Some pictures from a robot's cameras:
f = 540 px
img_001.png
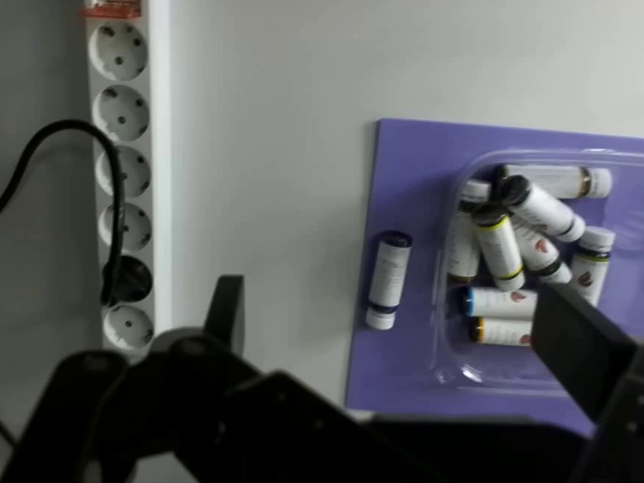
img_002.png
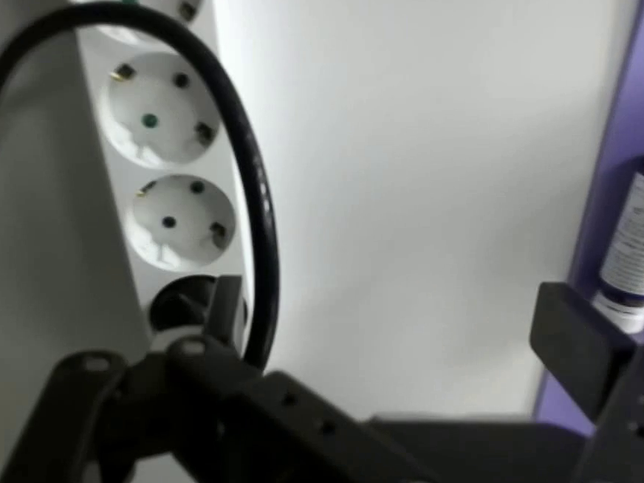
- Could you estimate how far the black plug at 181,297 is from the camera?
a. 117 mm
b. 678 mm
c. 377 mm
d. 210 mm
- d. 210 mm
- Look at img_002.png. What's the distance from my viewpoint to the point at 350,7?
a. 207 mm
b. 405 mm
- a. 207 mm
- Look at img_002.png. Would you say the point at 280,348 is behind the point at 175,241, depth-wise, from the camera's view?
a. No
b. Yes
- b. Yes
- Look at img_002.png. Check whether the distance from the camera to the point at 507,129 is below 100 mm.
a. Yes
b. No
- b. No
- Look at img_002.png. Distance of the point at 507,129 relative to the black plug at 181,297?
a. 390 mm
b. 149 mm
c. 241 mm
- b. 149 mm
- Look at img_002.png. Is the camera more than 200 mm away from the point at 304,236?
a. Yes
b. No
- a. Yes
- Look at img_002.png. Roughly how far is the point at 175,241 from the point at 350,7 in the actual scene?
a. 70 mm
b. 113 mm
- b. 113 mm
